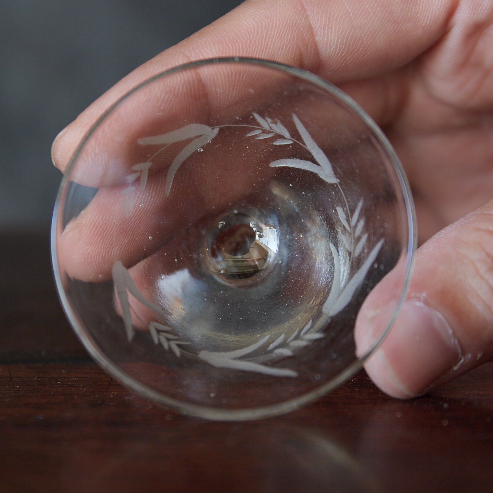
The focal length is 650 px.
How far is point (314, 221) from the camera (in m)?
0.126
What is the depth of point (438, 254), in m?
0.121
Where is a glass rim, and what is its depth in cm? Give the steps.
Position in the image: (262, 409)
Opposite edges: (144, 397), (348, 96)
Apparent span = √((348 - 144)² + (397 - 96)²) = 364 px
Physical span ≈ 5.8 cm
Depth = focal length · physical span / apparent span = 650 · 5.8 / 364 = 10.4 cm
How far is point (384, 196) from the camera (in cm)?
10.9
